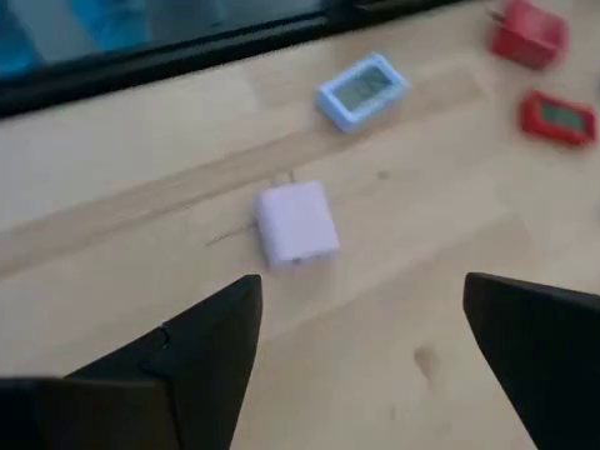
depth of the spot at (388, 36) = 33.4 cm.
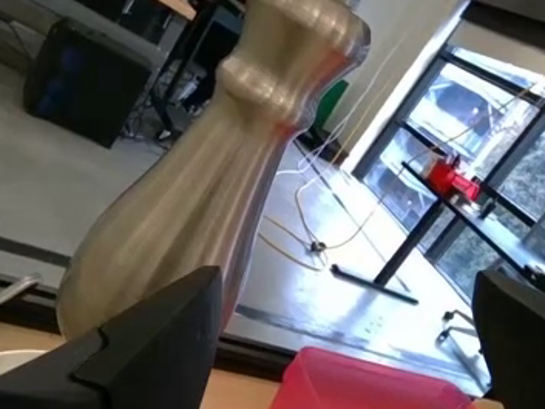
depth of the spot at (121, 23) = 263.2 cm.
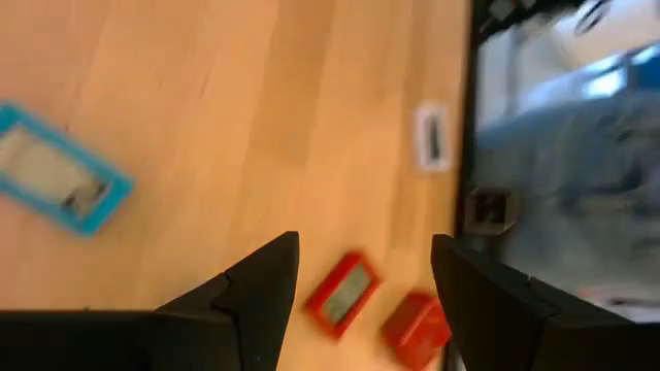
depth of the spot at (450, 205) = 35.1 cm.
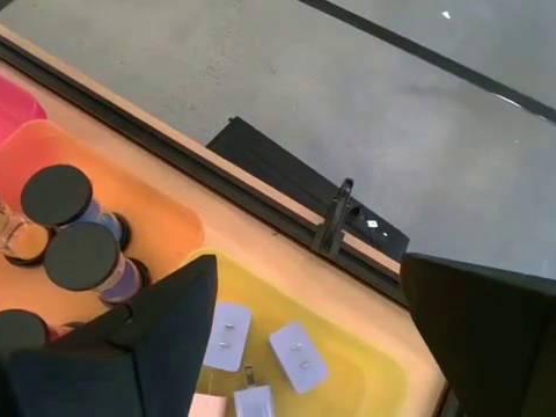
depth of the spot at (522, 168) = 140.1 cm.
